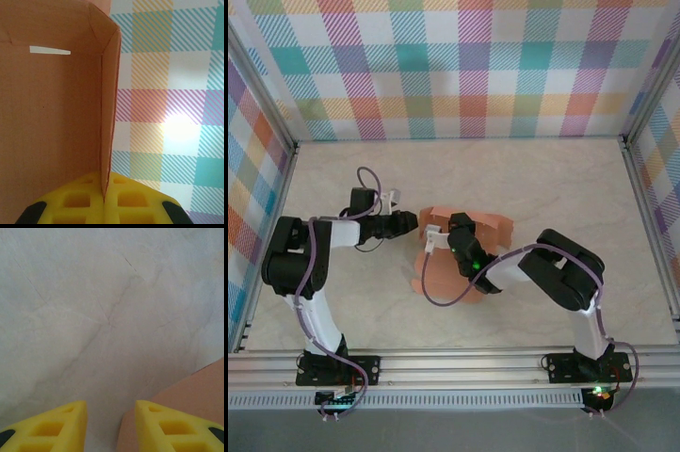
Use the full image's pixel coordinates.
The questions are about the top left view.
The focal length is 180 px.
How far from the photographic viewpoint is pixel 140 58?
0.445 m

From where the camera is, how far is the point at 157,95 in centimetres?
46.2

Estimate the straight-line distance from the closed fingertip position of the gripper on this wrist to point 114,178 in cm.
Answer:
1.5

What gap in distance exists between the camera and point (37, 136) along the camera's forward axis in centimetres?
9.4

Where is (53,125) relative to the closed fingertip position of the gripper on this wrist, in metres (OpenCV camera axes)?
(-0.027, -0.028, 0.002)

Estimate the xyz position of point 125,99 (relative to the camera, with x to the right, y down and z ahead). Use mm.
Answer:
(35, -33, 477)

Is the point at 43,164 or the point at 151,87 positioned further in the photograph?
the point at 151,87

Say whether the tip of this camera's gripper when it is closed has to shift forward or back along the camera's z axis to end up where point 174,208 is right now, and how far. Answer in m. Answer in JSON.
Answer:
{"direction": "back", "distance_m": 0.032}

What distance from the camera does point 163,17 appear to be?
415 mm

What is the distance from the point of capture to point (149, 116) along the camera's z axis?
0.480 meters

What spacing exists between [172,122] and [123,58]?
0.665 ft

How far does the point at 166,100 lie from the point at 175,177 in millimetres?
221

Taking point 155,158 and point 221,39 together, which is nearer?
point 221,39

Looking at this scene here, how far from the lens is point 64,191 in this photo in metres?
0.070

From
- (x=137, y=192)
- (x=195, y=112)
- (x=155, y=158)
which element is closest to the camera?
(x=137, y=192)

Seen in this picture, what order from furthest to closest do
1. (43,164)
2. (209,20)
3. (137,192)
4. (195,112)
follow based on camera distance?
1. (195,112)
2. (209,20)
3. (43,164)
4. (137,192)

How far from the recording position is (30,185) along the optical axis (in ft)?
0.317

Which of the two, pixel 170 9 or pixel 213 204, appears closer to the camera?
pixel 170 9

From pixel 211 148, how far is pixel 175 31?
11.79 inches

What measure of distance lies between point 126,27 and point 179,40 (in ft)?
0.412

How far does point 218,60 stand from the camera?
1.388 ft

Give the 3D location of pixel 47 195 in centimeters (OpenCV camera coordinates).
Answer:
(-2.4, 3.1, 6.6)

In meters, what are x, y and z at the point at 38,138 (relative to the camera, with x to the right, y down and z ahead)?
(-0.039, 0.014, 0.095)

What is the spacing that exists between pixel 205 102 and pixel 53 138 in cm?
43.9

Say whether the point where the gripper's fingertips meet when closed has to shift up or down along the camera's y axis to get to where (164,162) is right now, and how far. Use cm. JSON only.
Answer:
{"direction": "down", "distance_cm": 10.4}

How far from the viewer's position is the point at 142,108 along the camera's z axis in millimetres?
477

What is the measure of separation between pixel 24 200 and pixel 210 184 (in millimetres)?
532
